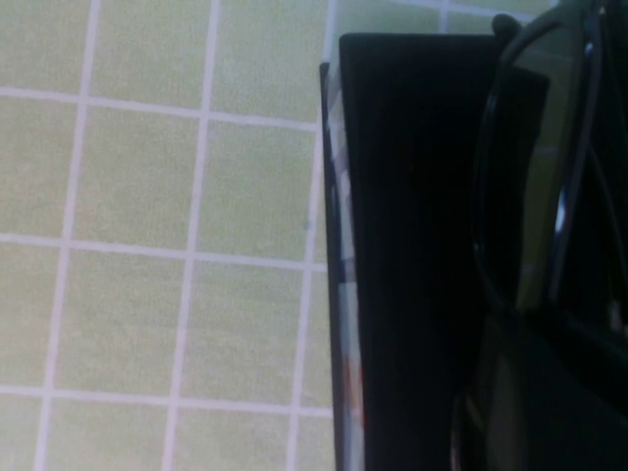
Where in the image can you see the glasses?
[554,147]

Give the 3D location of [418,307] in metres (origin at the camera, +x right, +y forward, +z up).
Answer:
(0.030, 0.168, -0.017)

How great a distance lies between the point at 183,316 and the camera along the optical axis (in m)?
0.20

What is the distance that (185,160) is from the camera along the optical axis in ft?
0.65

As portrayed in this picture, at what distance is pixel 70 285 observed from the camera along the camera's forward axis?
0.633 ft

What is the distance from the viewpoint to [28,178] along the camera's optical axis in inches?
7.65

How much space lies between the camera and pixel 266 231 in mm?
200

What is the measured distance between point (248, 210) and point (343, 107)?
4.9cm

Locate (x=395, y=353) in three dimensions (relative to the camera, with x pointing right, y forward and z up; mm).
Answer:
(23, 166, -30)

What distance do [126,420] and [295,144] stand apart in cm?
10.6

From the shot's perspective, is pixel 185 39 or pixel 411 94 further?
pixel 185 39

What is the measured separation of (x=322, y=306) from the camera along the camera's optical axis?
199 mm

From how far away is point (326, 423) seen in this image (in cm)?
19.7

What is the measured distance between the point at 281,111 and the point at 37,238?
9.0 cm

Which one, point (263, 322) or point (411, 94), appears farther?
point (263, 322)

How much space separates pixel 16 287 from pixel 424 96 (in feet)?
0.46

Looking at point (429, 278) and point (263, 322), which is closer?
point (429, 278)

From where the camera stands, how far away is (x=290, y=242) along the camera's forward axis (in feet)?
0.66
